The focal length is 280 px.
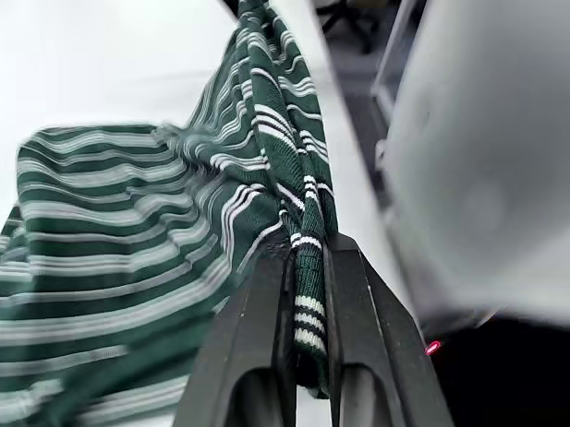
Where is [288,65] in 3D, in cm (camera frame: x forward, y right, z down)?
(12.9, 0.2, -6.6)

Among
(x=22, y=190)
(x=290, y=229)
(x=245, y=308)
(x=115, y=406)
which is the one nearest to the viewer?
(x=245, y=308)

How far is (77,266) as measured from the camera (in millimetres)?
178

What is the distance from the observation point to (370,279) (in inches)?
2.50

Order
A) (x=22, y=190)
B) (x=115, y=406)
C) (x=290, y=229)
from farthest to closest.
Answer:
(x=22, y=190), (x=115, y=406), (x=290, y=229)

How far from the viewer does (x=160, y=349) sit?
15.7 cm

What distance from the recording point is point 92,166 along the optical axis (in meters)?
0.225

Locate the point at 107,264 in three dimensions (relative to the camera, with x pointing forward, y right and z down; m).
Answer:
(0.184, -0.116, 0.033)

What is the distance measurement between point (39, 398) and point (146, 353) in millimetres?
53

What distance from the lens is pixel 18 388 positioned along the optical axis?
0.142m

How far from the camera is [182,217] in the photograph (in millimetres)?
207

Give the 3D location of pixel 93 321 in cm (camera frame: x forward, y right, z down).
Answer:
(16.4, -11.3, 6.4)

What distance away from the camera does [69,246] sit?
0.601ft

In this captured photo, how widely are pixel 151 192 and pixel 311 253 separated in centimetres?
18.8

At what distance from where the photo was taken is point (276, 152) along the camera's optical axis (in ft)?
0.312

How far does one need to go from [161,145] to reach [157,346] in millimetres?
171

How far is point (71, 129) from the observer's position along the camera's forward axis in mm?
235

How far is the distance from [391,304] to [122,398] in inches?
6.37

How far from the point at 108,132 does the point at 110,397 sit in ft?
0.681

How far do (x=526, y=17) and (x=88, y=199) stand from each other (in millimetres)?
265

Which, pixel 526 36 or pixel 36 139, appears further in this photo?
pixel 36 139

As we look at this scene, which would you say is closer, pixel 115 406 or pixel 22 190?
pixel 115 406

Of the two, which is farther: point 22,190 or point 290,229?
point 22,190
